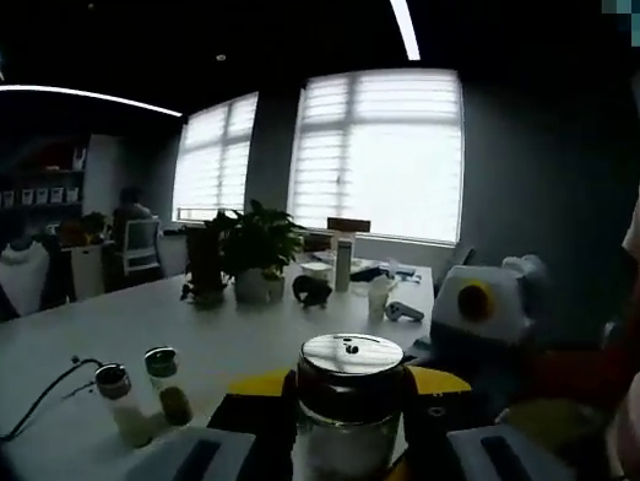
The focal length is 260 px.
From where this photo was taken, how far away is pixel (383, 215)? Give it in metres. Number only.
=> 2.34
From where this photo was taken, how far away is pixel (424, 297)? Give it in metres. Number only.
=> 1.06
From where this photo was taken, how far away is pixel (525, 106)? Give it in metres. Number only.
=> 1.54
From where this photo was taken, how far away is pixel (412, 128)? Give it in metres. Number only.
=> 2.15
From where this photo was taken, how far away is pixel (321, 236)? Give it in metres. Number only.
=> 2.13
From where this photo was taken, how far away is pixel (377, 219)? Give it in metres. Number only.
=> 2.37
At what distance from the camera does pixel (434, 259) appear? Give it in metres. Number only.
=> 2.12
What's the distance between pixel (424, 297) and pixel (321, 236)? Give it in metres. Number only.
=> 1.19
